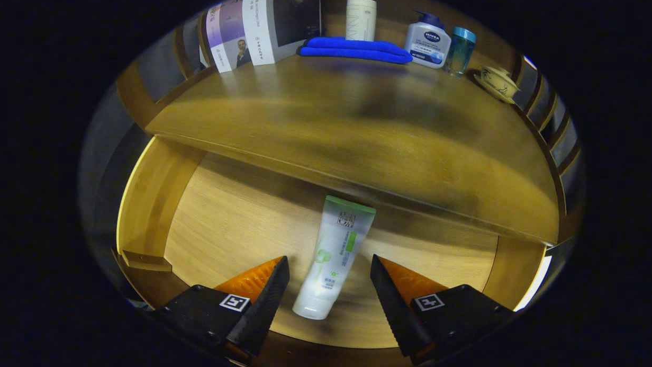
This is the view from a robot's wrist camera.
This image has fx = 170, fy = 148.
<question>Say whether the countertop at (350, 126) is located less than 0.2 m from the camera that shot this. Answer yes or no.</question>
<answer>yes</answer>
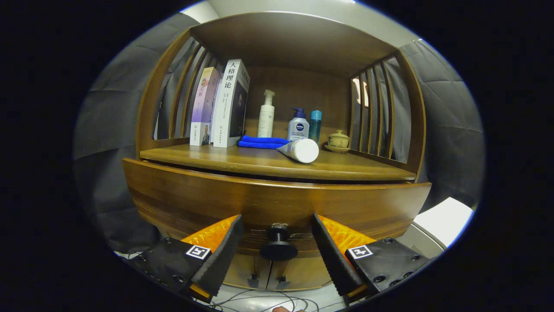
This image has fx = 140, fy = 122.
<question>Say whether the white tube at (301, 150) is located less than 0.13 m from the camera that shot this. Answer yes or no.</question>
<answer>no</answer>
